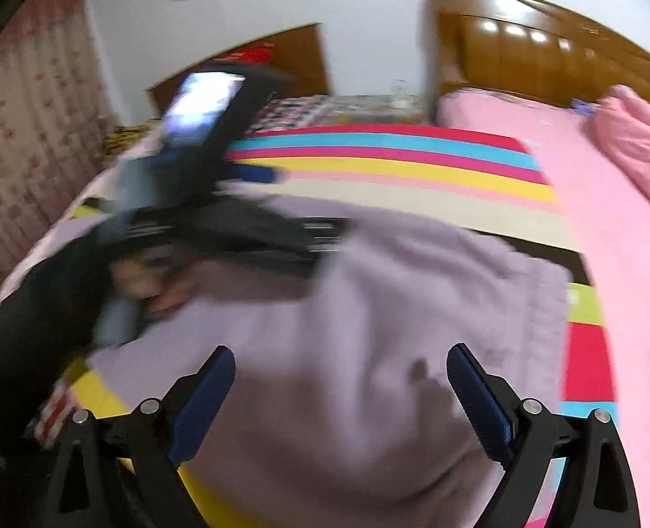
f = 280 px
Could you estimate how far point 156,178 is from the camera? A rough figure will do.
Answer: Looks like 13 cm.
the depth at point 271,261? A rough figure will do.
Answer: Its depth is about 17 cm.
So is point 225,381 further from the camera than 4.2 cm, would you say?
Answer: yes
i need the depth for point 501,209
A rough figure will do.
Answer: It's roughly 25 cm from the lens.
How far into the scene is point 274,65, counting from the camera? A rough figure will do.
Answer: Its depth is about 129 cm.
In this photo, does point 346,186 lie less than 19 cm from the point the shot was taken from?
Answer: no
